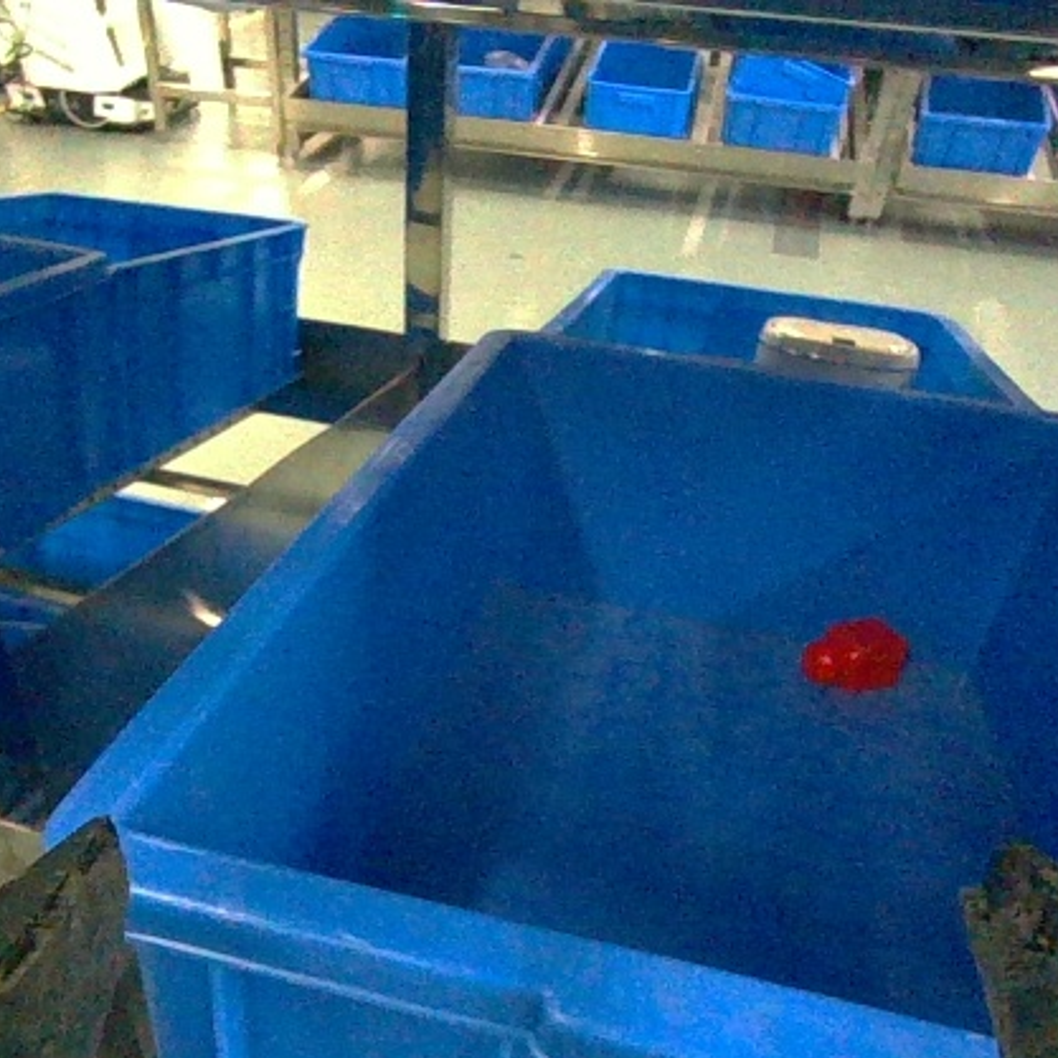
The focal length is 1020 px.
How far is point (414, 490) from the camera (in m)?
0.436
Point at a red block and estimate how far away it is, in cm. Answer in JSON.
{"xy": [856, 653], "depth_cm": 60.9}
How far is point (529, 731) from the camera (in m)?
0.563
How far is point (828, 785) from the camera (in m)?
0.540
